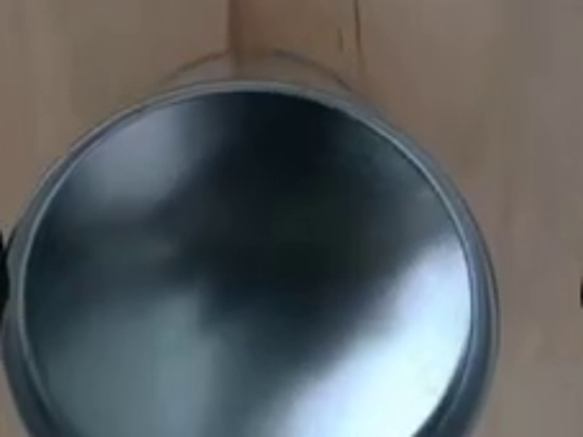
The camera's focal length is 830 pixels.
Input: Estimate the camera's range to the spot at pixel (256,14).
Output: Looks like 0.198m.
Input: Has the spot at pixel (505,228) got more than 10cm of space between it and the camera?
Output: Yes.
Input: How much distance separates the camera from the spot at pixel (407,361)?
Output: That's 0.114m.
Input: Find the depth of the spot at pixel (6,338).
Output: Around 0.111m.
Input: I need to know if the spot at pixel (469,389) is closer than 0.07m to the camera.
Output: No.
